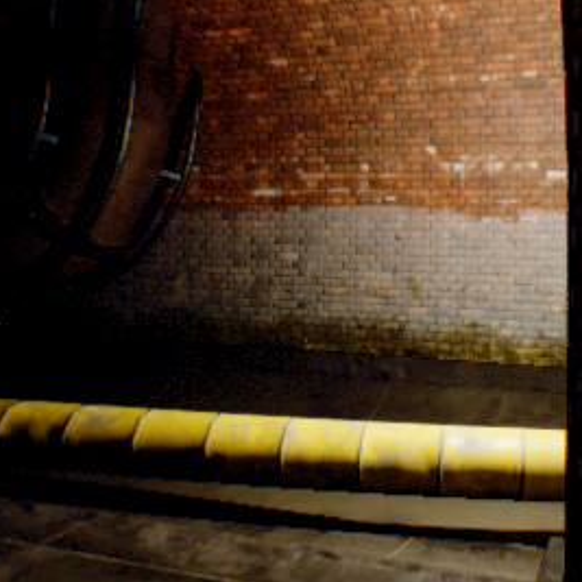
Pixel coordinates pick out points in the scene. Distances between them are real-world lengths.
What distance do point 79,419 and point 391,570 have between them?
2667 millimetres

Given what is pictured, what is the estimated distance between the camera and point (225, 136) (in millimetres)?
8456

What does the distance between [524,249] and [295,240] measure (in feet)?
8.71

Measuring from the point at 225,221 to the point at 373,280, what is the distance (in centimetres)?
201

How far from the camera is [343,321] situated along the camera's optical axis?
7.95 metres

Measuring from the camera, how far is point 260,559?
3177mm

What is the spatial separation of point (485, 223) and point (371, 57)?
7.01 ft

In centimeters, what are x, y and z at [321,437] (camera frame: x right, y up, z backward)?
(23, -89, -443)

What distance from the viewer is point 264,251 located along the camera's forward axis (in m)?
8.38

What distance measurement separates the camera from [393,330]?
7673mm

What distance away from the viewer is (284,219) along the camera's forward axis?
324 inches

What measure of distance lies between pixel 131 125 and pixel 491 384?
14.8ft

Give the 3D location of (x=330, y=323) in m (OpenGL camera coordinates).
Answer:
(0.50, -0.35, -8.03)

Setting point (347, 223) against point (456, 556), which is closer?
point (456, 556)

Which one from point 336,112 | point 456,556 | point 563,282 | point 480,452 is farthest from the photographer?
point 336,112

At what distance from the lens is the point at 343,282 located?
26.0ft

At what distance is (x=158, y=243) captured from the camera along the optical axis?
29.8 ft

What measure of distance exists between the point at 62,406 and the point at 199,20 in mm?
4578

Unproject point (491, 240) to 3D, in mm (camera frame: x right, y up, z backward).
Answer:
(2141, 537, -7096)

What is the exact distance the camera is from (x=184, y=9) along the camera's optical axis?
304 inches

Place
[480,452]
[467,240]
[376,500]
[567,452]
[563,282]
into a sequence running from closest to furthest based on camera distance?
[567,452] < [480,452] < [376,500] < [563,282] < [467,240]

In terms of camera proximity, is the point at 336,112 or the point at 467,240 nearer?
the point at 467,240

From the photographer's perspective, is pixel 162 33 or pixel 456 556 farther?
pixel 162 33
